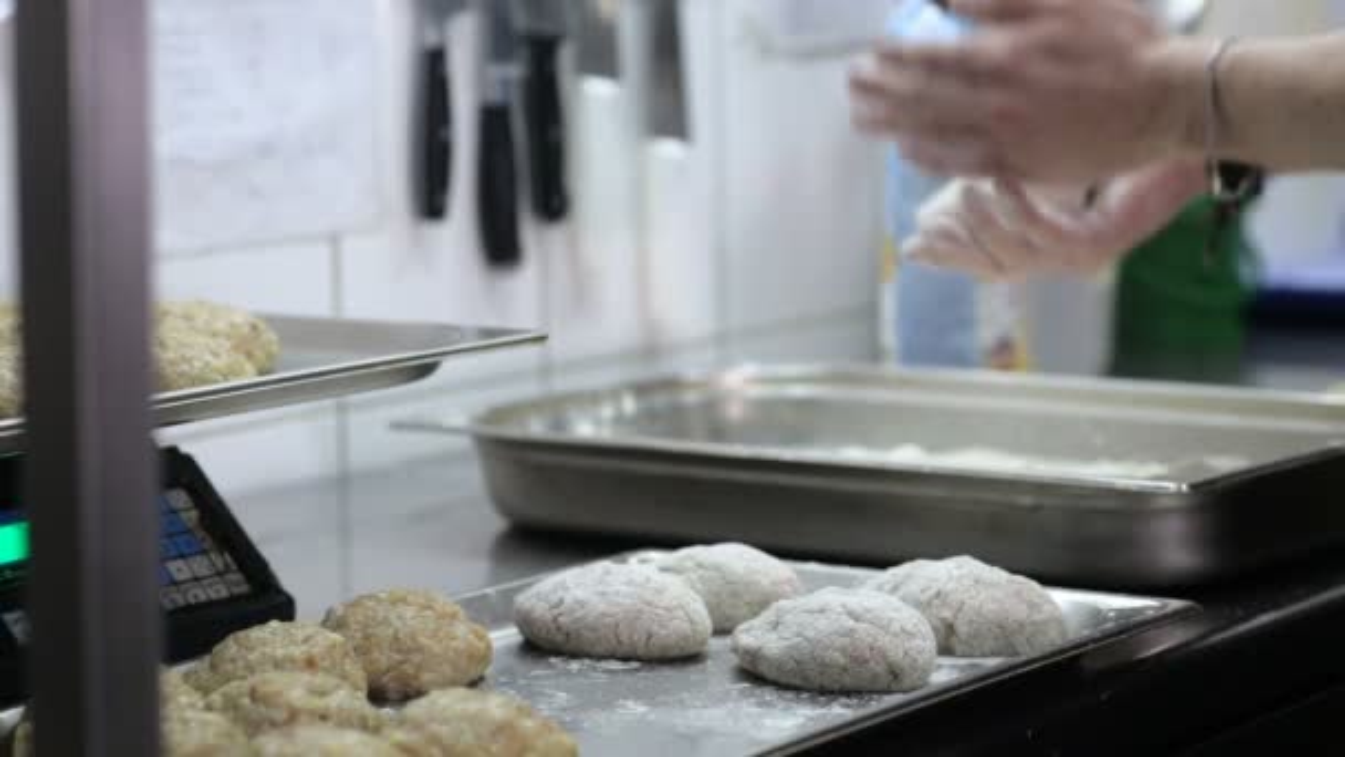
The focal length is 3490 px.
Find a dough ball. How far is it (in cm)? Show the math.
Position in the image: (839, 643)
Opposite edges: (733, 640), (934, 645)
Span in pixels = √((934 - 733)² + (645 - 640)²) = 201 px
Physical span ≈ 8.7 cm
Distance from the camera = focal length × physical span / span in pixels = 3490 × 8.7 / 201 = 151.1 cm
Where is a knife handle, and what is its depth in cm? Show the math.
Position in the image: (545, 129)
Opposite edges: (540, 36), (551, 220)
Span in pixels = √((551 - 540)² + (220 - 36)²) = 184 px
Physical span ≈ 12.2 cm
Distance from the camera = focal length × physical span / span in pixels = 3490 × 12.2 / 184 = 231.4 cm
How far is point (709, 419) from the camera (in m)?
2.10
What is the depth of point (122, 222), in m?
1.16
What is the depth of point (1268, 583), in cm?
174.4
